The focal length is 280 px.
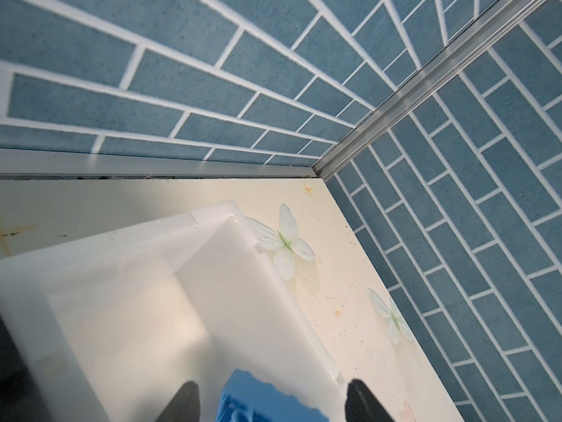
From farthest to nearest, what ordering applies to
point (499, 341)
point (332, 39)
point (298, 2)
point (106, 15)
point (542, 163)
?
point (499, 341), point (542, 163), point (332, 39), point (298, 2), point (106, 15)

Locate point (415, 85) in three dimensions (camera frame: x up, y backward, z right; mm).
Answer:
(187, -467, 217)

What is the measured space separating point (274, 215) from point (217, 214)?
0.191 m

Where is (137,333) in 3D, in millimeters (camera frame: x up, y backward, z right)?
(-73, -168, -91)

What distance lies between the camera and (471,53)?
0.430 metres

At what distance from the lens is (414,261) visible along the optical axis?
0.516 meters

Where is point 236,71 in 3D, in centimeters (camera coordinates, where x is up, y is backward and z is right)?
(11.2, -24.6, -3.9)

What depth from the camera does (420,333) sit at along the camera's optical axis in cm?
51.9

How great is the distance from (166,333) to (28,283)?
113mm

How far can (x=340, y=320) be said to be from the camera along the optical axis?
0.335 metres

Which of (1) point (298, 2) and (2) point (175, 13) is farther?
(1) point (298, 2)

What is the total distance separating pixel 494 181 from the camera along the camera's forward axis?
44.4cm

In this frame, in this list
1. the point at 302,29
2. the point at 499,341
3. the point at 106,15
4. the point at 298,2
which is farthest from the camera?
the point at 499,341

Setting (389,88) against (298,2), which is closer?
(298,2)

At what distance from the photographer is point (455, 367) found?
19.40 inches

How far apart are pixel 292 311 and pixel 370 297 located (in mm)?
295

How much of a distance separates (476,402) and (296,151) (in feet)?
1.689

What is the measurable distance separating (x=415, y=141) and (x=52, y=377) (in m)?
0.542

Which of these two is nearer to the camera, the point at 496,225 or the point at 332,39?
the point at 332,39

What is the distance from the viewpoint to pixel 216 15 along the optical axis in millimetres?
194

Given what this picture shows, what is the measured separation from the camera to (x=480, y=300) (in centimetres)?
46.5

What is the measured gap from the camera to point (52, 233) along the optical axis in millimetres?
166

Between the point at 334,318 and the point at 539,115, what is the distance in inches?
15.66
